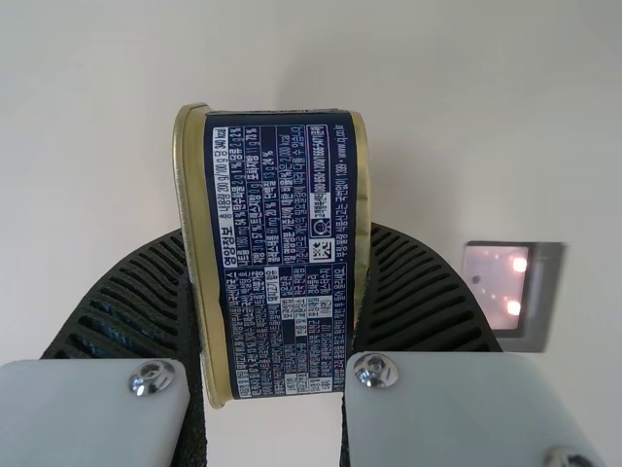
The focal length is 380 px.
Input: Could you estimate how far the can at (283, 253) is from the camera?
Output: 3.8 in
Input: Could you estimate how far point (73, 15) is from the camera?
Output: 6.5 in
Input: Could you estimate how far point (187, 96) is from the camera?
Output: 6.9 in
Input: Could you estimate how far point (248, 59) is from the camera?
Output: 6.7 in
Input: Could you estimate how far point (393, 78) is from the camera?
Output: 6.9 in
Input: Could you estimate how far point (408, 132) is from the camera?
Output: 7.1 in
